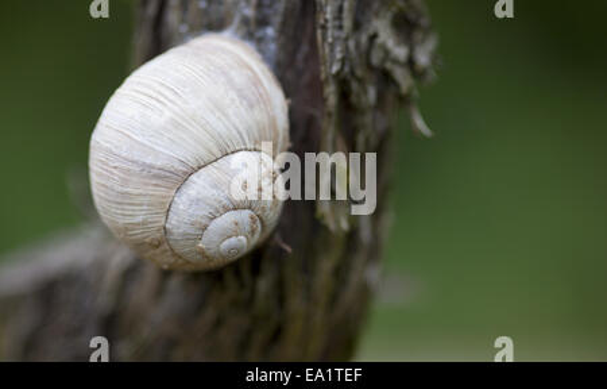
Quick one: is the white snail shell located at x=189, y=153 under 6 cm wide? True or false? true
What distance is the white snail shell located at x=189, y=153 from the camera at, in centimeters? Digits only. 14
